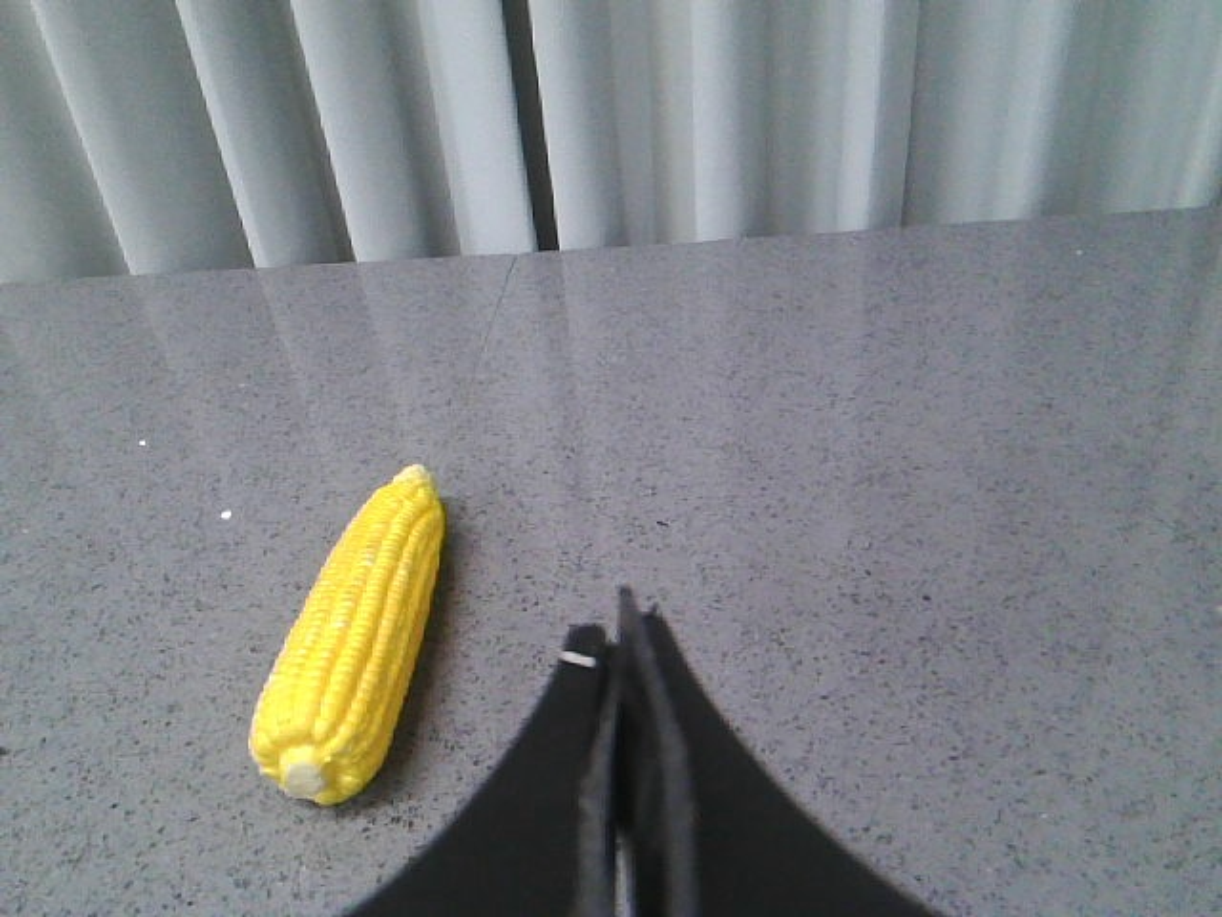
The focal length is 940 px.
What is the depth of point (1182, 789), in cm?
32.1
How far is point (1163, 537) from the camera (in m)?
0.425
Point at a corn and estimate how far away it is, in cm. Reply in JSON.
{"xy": [333, 696], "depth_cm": 32.7}
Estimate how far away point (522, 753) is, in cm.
8.3
